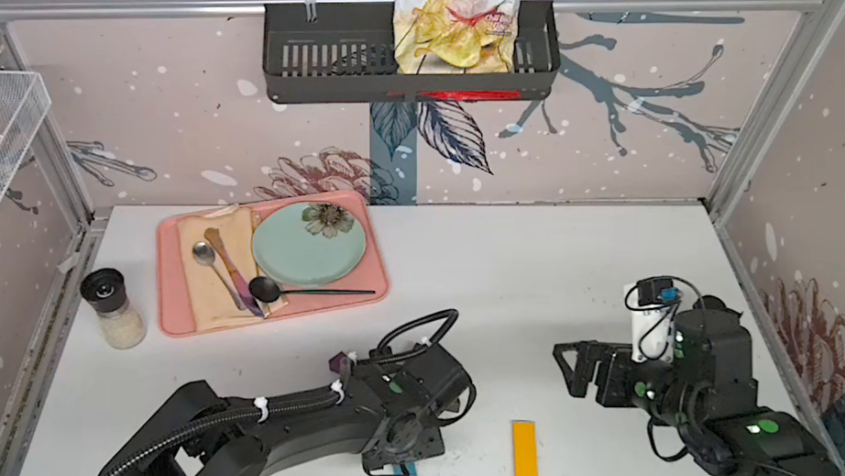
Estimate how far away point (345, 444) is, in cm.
61.7
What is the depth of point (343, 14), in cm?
92.7
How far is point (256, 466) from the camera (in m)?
0.480
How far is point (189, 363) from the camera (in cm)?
104.4
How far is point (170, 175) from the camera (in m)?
1.219
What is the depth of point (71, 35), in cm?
100.2
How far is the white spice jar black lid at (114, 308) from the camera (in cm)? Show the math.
Edges: (93, 269), (136, 348)
Real size ~ 14.2 cm
Apparent size = sqrt((136 - 93)**2 + (348 - 269)**2) = 90 px
Focal length ~ 670 px
Distance from the camera = focal length * real size / apparent size = 670 * 14.2 / 90 = 105.7 cm
